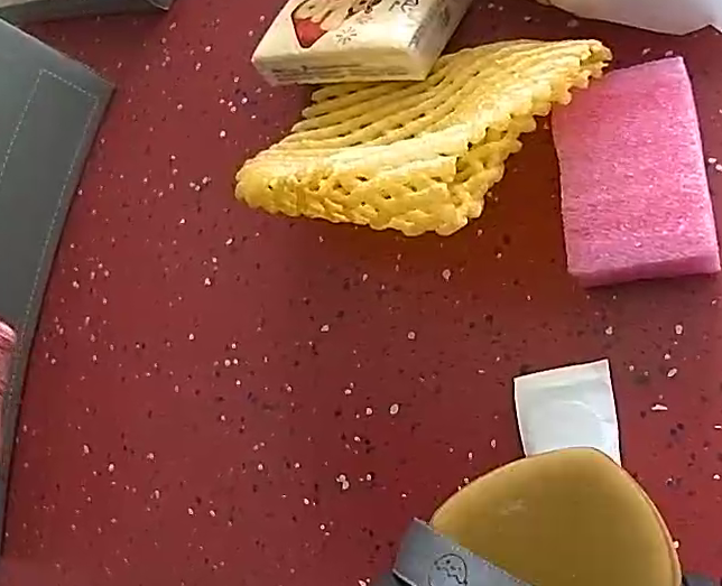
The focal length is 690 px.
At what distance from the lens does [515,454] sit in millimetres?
221

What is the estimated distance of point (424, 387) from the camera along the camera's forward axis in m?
0.242

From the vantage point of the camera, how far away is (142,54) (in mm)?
373

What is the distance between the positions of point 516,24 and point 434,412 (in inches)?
6.09

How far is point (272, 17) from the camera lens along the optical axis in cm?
32.5

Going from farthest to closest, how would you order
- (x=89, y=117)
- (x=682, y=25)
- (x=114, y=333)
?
(x=89, y=117)
(x=114, y=333)
(x=682, y=25)

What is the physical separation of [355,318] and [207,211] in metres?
0.099

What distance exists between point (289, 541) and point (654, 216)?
0.178 m

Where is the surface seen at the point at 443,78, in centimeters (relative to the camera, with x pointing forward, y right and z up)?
(24.9, 2.7, 8.0)

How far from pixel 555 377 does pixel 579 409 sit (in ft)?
0.044

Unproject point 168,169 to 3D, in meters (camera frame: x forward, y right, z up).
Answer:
(0.332, -0.097, 0.062)

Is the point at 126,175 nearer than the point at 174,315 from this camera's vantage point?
No

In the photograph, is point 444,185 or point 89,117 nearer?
point 444,185

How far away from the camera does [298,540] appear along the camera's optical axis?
0.254m

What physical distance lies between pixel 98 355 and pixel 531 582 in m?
0.278

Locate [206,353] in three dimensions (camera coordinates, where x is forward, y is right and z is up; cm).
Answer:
(29.5, -6.7, -2.4)

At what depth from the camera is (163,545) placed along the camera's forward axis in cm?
28.9

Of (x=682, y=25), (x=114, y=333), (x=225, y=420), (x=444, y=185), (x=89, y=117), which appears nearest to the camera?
(x=444, y=185)

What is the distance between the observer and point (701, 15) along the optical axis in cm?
19.9

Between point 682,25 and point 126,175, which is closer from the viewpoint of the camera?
point 682,25

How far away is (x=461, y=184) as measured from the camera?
18.1 cm

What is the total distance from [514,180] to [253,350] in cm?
12.2

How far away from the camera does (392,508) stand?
0.781 ft
